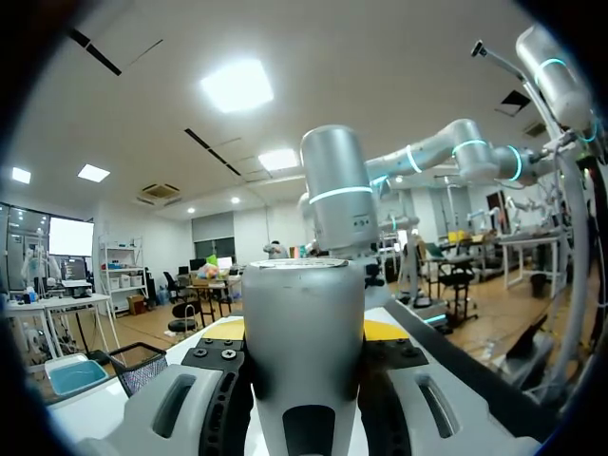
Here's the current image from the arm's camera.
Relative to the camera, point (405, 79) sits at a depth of 1.5 m.
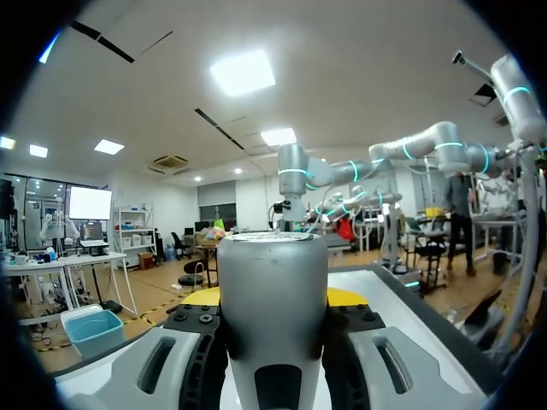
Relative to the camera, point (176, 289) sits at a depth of 2.4 m.
